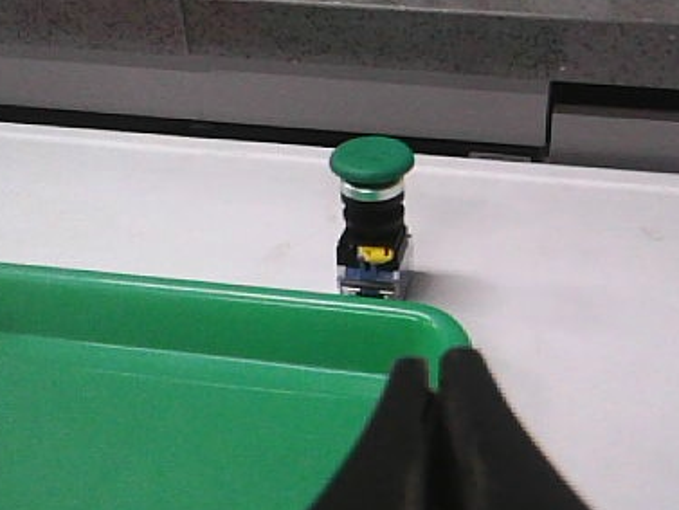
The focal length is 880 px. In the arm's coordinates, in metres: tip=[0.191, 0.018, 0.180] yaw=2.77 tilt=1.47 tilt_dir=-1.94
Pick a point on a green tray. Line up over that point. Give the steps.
Green tray: pixel (92, 447)
Spot straight below the gripper: below the picture
Gap right in the picture ~ -0.134 m
Gap up in the picture ~ 0.172 m
Picture right, in the arm's axes = (cos(yaw), sin(yaw)) = (cos(2.77), sin(2.77)) = (-0.932, 0.363)
Picture up, in the arm's axes = (-sin(yaw), cos(yaw)) = (-0.363, -0.932)
Move = gap right * picture right + gap up * picture up = -0.134 * (-0.932, 0.363) + 0.172 * (-0.363, -0.932) = (0.062, -0.209) m
Goal = tip + move = (0.191, 0.018) + (0.062, -0.209) = (0.253, -0.191) m
Length of the move = sqrt(0.062**2 + (-0.209)**2) = 0.218 m
Lined up before moving (within 0.02 m)? 0.218 >= 0.02, so no
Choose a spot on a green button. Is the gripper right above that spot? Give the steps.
Green button: pixel (368, 163)
Spot straight below the gripper: below the picture
Gap right in the picture ~ -0.031 m
Gap up in the picture ~ 0.264 m
Picture right, in the arm's axes = (cos(yaw), sin(yaw)) = (cos(2.77), sin(2.77)) = (-0.932, 0.363)
Picture up, in the arm's axes = (-sin(yaw), cos(yaw)) = (-0.363, -0.932)
Move = gap right * picture right + gap up * picture up = -0.031 * (-0.932, 0.363) + 0.264 * (-0.363, -0.932) = (-0.067, -0.257) m
Goal = tip + move = (0.191, 0.018) + (-0.067, -0.257) = (0.124, -0.239) m
Length of the move = sqrt((-0.067)**2 + (-0.257)**2) = 0.266 m
Lined up (within 0.02 m)? 0.266 >= 0.02, so no
